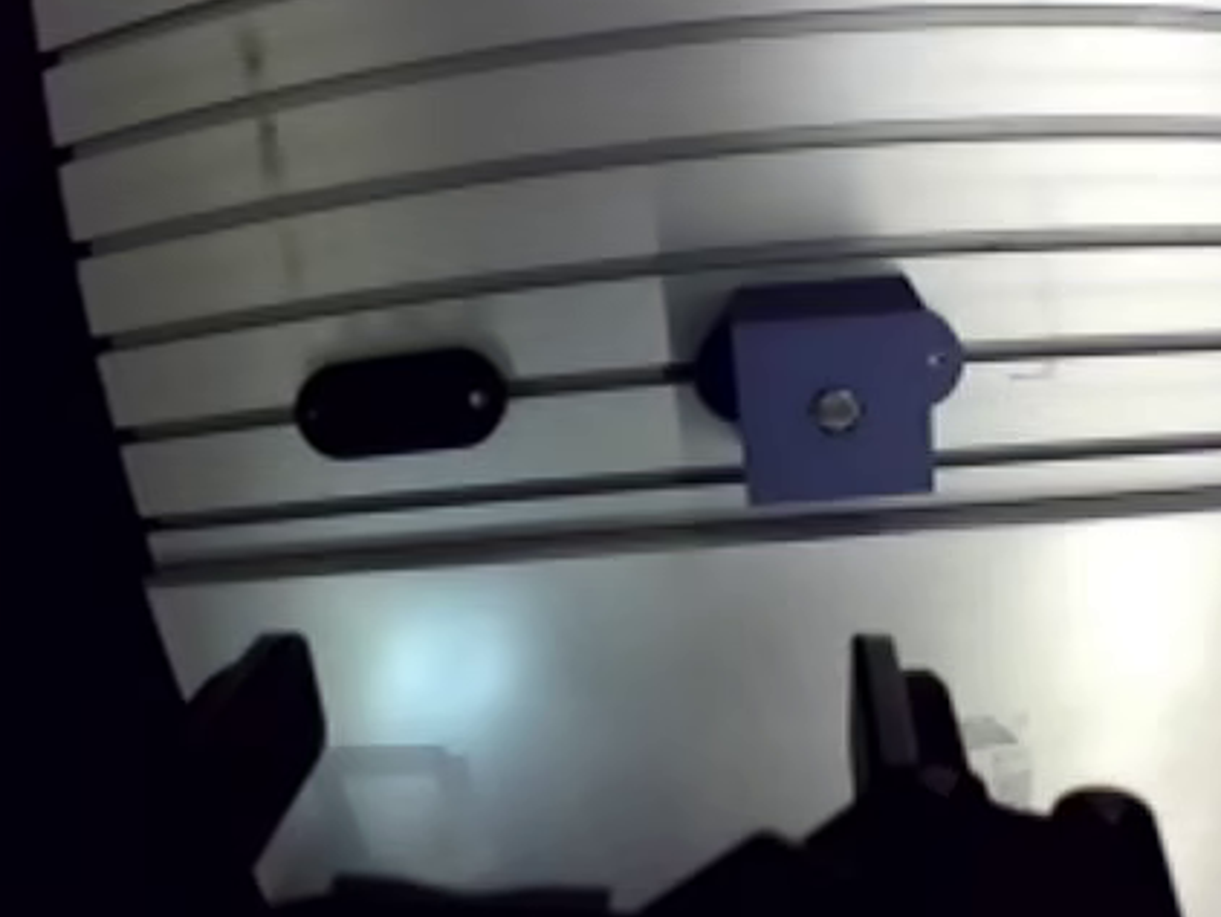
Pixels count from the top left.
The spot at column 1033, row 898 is 384 millimeters above the table.
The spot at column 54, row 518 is 52 millimeters above the table.
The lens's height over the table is 478 millimeters.
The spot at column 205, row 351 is 0 millimeters above the table.
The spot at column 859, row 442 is 66 millimeters above the table.
